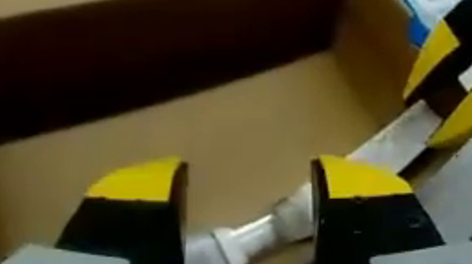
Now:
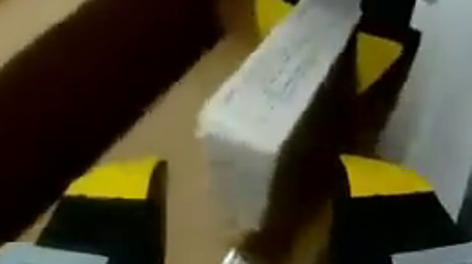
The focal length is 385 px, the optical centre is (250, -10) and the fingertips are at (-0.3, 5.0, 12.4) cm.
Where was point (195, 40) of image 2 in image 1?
[302, 44]
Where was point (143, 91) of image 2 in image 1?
[232, 67]
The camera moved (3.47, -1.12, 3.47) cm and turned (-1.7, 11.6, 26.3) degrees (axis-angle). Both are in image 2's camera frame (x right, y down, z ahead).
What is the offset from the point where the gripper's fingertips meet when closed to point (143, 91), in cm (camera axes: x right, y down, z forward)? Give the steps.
In image 1: (232, 67)
Lens distortion: too large to triangulate
Estimated depth ≈ 24.0 cm
Right of the camera ≈ -7.1 cm
Down from the camera ≈ 6.7 cm
From the fingertips = (right, down, depth) - fingertips = (-7.1, 6.7, 24.0) - (-0.3, 5.0, 12.4) = (-6.8, 1.7, 11.6) cm
Between the fingers? no
